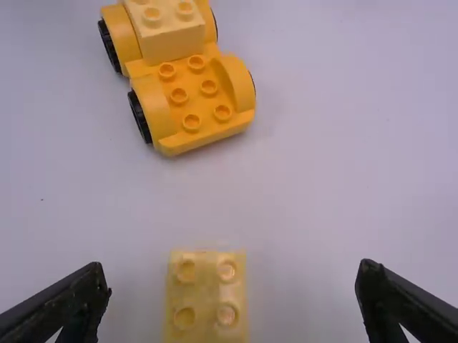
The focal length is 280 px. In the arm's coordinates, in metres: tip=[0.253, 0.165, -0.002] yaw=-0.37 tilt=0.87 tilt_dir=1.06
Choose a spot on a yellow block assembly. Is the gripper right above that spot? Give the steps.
Yellow block assembly: at (191, 96)
Going straight down, the gripper lands at: (224, 280)
Gap right in the image ≈ -0.017 m
Gap up in the image ≈ 0.087 m
Image right, in the arm's axes = (cos(yaw), sin(yaw)) = (cos(-0.37), sin(-0.37)) = (0.932, -0.362)
Image up, in the arm's axes = (-sin(yaw), cos(yaw)) = (0.362, 0.932)
Move = gap right × image right + gap up × image up = -0.017 × (0.932, -0.362) + 0.087 × (0.362, 0.932) = (0.016, 0.087) m
Target = tip + move = (0.253, 0.165) + (0.016, 0.087) = (0.269, 0.252) m
Distance to move = √(0.016² + 0.087²) = 0.088 m
Lined up (within 0.02 m)? 0.088 ≥ 0.02, so no
